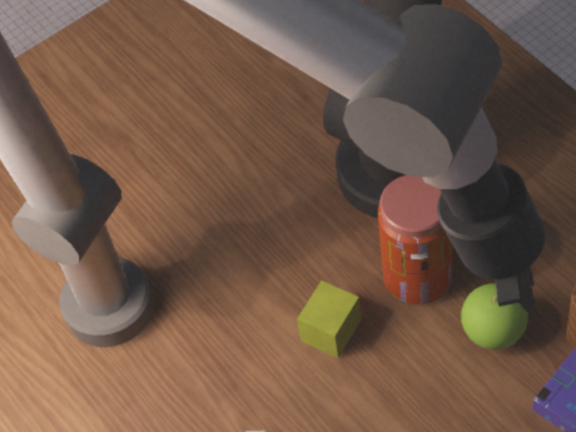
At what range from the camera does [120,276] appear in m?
1.44

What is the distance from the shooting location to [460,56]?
0.83m

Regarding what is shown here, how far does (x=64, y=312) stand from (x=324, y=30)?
0.72 metres

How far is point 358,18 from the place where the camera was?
0.84 metres

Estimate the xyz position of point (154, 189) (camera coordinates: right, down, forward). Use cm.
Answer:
(-15.5, -3.1, 159.2)

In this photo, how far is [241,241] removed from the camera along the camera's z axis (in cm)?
154.0

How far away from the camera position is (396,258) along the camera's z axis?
139.8cm

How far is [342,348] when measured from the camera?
56.92 inches

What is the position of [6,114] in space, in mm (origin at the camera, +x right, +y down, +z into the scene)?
(-244, -88, 1196)

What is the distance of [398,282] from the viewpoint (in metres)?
1.44

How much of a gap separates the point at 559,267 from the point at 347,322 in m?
0.25

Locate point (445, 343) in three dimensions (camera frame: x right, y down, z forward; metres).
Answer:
(0.167, 0.136, 1.440)

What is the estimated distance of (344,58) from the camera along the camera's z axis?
0.84 metres

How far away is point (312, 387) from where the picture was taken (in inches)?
56.24
